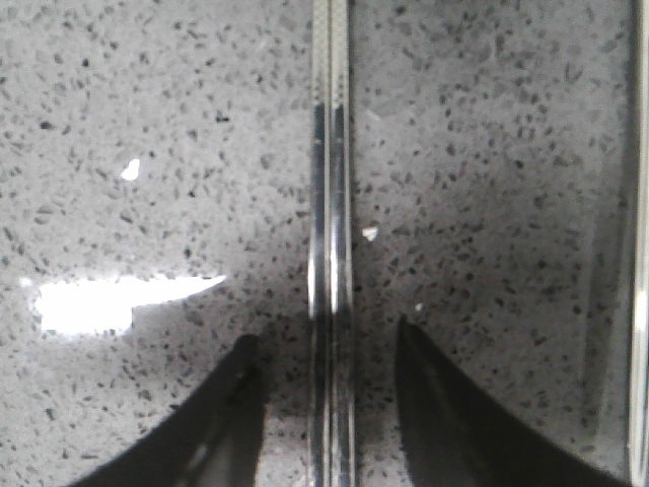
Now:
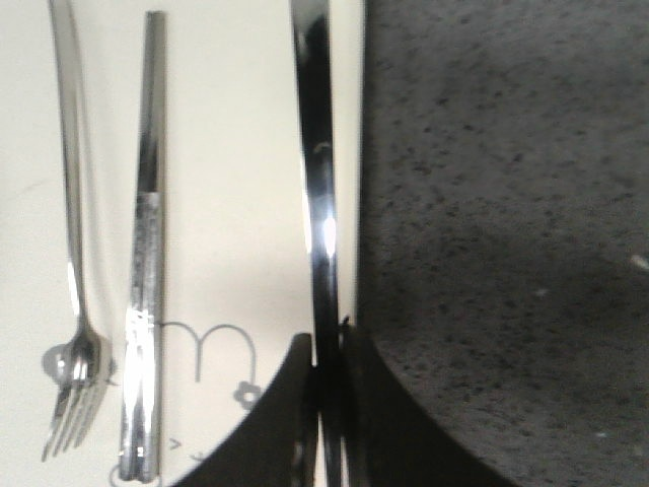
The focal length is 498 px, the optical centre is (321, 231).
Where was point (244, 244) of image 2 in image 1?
out of view
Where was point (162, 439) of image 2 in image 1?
out of view
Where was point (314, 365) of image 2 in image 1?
on the gripper
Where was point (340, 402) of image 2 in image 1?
on the gripper
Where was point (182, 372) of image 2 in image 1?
out of view
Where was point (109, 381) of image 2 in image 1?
out of view
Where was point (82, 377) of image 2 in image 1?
out of view
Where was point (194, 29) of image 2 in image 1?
out of view
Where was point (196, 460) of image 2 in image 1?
out of view
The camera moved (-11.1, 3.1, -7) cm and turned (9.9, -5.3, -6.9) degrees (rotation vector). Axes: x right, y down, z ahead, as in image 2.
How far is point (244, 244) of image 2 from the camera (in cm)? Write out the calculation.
Match in image 1: out of view, so can't triangulate
Depth by eye ~ 20.2 cm
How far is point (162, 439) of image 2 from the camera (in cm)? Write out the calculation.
Match in image 1: out of view, so can't triangulate
Depth by eye ~ 20.3 cm
